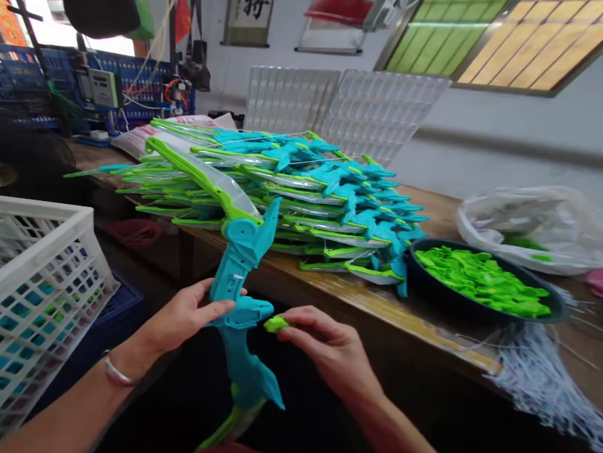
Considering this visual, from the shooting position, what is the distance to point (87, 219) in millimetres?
400

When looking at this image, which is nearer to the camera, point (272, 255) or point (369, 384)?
point (369, 384)

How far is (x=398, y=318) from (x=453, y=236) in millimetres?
654

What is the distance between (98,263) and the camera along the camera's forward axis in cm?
50.4

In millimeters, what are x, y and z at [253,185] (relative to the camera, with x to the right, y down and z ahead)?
(-117, -131, 546)

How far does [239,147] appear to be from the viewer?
544 millimetres

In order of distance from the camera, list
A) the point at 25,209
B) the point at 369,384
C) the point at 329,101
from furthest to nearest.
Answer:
the point at 329,101, the point at 25,209, the point at 369,384

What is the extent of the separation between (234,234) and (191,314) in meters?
0.134

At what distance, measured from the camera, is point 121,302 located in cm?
60.8

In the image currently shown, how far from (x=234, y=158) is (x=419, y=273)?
55.2 cm

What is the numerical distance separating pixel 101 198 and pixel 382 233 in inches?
65.13

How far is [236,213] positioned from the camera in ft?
0.917

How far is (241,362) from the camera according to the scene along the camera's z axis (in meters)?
0.324

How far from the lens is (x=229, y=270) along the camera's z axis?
286 millimetres

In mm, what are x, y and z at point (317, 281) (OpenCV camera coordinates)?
(30, 177, 598)

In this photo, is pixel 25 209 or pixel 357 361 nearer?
pixel 357 361

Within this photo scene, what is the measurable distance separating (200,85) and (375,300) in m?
1.713

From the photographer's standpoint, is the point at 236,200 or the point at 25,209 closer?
the point at 236,200

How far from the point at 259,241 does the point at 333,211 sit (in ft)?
1.067

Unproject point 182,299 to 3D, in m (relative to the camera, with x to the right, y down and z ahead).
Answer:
(-0.146, 0.121, 0.257)

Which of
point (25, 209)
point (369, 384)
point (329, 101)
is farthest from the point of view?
point (329, 101)

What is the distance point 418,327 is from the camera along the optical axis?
22.41 inches

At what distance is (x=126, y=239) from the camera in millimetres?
1235
